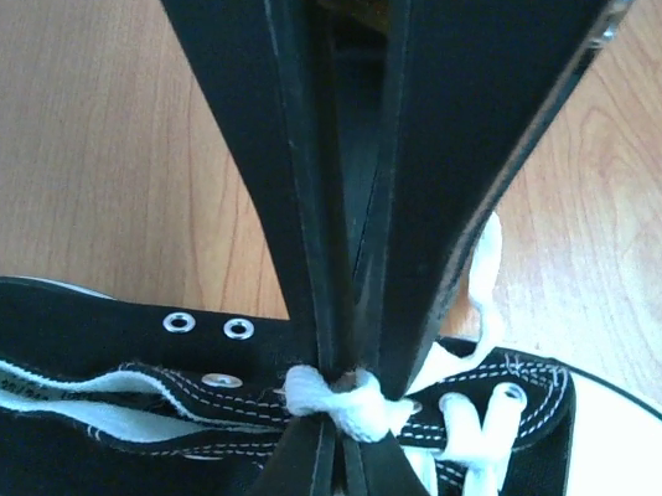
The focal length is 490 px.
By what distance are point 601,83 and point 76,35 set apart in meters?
0.261

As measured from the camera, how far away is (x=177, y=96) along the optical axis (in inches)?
8.67

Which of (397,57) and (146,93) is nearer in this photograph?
(397,57)

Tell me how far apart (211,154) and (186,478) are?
0.433 ft

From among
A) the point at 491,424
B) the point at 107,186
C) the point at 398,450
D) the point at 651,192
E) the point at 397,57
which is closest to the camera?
the point at 397,57

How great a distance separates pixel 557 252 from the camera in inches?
8.07

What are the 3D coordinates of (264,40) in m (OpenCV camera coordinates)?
(-0.007, -0.023, 0.054)

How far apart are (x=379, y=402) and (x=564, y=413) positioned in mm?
84

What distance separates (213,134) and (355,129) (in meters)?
0.136

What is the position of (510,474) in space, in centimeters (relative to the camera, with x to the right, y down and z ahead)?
(4.9, 6.3, 13.2)

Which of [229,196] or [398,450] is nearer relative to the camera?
[398,450]

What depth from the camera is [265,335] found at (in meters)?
0.143

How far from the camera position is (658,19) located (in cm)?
27.1

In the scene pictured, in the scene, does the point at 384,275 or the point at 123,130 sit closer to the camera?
the point at 384,275

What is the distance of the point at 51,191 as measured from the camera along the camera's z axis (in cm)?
19.6

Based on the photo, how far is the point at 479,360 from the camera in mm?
145

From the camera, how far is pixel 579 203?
21.6cm

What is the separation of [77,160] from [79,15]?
84mm

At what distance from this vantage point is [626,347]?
0.190m

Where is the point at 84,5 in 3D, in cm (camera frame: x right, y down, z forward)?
(-12.1, -11.9, 23.7)

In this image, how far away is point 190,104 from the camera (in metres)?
0.219

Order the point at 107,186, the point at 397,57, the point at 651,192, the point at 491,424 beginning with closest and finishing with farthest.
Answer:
1. the point at 397,57
2. the point at 491,424
3. the point at 107,186
4. the point at 651,192
